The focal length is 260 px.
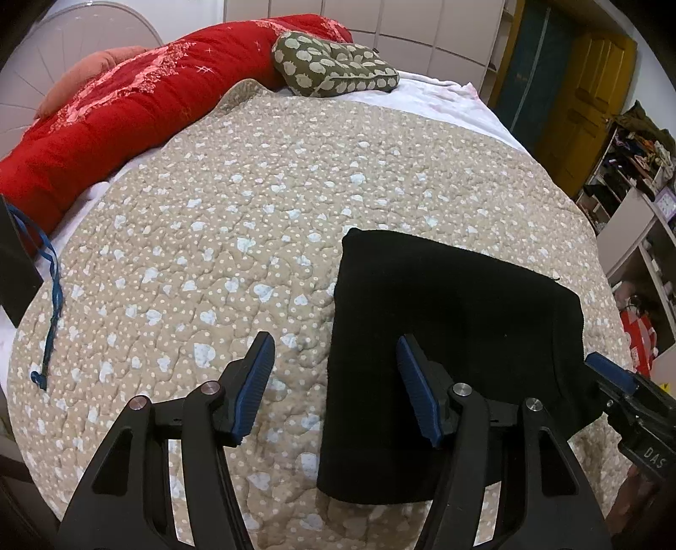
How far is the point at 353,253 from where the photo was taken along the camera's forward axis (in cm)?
16.7

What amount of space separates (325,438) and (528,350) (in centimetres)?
13.8

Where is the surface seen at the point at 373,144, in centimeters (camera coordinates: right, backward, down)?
(5.8, -35.0, -19.6)

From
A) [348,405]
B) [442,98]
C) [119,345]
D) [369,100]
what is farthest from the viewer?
[442,98]

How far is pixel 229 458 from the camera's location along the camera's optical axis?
0.116 meters

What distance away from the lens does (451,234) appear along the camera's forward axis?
0.253 meters

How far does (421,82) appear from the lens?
0.816 m

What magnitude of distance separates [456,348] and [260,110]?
0.517 m

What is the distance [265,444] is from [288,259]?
138 millimetres

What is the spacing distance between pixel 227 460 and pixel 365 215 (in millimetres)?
237

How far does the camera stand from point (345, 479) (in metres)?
0.094

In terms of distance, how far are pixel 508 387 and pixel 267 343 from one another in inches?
5.49

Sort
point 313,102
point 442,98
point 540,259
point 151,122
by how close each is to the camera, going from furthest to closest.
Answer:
point 442,98 → point 313,102 → point 151,122 → point 540,259

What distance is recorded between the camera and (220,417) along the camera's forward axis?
0.066 meters

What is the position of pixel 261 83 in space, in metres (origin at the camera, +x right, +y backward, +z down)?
(-0.173, -0.477, -0.458)

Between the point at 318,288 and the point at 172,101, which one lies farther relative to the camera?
the point at 172,101

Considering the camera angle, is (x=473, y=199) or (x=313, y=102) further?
(x=313, y=102)

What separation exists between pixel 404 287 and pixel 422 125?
47.1cm

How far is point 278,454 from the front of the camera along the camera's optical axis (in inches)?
4.85

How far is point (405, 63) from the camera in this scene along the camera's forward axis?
1.425m

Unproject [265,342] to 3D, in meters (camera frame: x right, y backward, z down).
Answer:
(-0.031, -0.114, 0.030)

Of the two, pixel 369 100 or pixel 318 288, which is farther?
pixel 369 100

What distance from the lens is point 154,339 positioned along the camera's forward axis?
0.154 metres
